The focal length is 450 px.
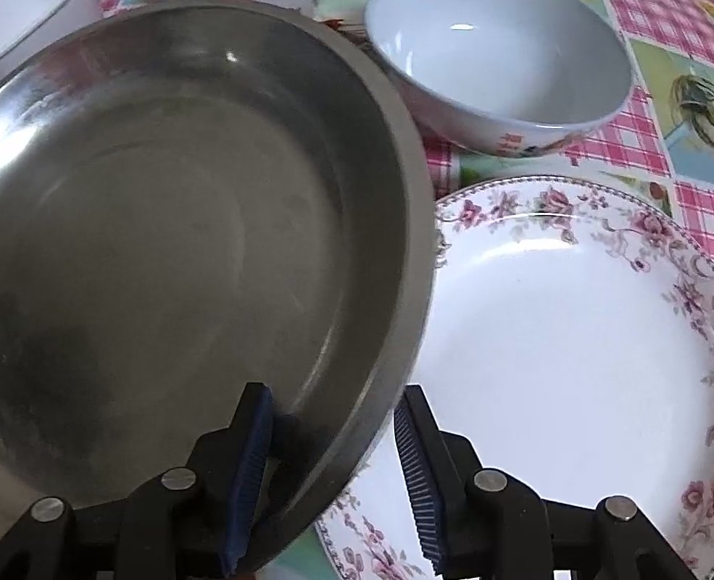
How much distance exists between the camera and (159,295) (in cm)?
14.6

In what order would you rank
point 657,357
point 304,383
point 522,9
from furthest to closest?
point 522,9, point 657,357, point 304,383

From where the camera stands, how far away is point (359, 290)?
0.421 feet

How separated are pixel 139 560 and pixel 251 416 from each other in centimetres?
4.9

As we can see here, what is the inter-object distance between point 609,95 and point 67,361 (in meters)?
0.236

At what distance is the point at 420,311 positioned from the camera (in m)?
0.104

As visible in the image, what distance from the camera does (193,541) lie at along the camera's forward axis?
64 millimetres

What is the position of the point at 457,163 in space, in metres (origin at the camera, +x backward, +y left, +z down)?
(-0.191, -0.046, -0.056)

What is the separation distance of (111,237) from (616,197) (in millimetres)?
198

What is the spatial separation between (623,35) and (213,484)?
32.8 centimetres

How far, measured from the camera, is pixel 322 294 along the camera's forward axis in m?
0.139

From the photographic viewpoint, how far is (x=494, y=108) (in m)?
0.187

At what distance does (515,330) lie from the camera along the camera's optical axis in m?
0.158

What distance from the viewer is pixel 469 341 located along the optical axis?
157mm

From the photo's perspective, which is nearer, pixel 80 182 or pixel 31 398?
pixel 31 398

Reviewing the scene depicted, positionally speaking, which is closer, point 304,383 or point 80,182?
point 304,383

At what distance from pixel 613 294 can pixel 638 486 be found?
0.078m

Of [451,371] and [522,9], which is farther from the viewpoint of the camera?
[522,9]

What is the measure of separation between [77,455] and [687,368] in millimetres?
237

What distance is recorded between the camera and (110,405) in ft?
0.436

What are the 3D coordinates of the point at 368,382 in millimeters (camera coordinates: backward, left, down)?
(-100, -3, 21)

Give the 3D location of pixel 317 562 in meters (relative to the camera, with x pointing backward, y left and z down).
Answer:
(-0.135, 0.012, 0.096)

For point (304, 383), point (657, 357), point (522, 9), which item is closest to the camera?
point (304, 383)
